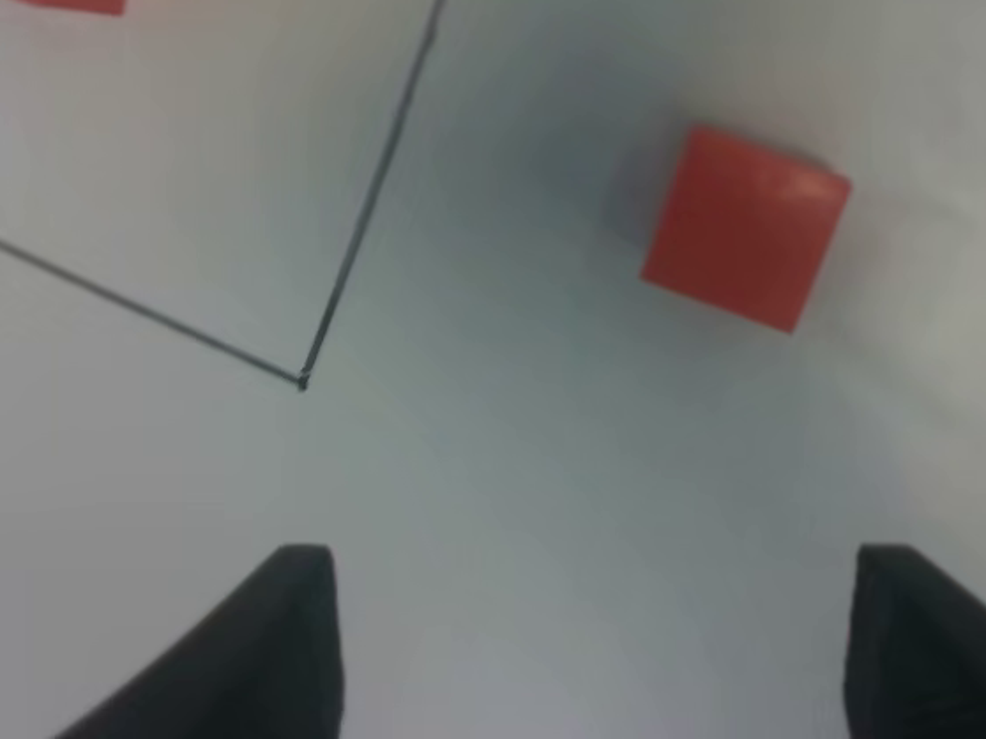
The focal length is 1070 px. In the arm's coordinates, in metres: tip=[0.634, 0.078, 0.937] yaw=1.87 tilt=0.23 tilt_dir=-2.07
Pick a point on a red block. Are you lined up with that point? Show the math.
Red block: at (750, 218)
Going straight down, the gripper lands at: (682, 298)
Gap right in the picture ≈ 0.016 m
Gap up in the picture ≈ 0.021 m
Picture right, in the arm's axes = (cos(yaw), sin(yaw)) = (cos(1.87), sin(1.87)) = (-0.295, 0.956)
Picture up, in the arm's axes = (-sin(yaw), cos(yaw)) = (-0.956, -0.295)
Move = gap right × picture right + gap up × picture up = 0.016 × (-0.295, 0.956) + 0.021 × (-0.956, -0.295) = (-0.025, 0.009) m
Target = tip + move = (0.634, 0.078) + (-0.025, 0.009) = (0.609, 0.087) m
Length of the move = √((-0.025)² + 0.009²) = 0.027 m
Lined up (within 0.02 m)? 0.027 ≥ 0.02, so no
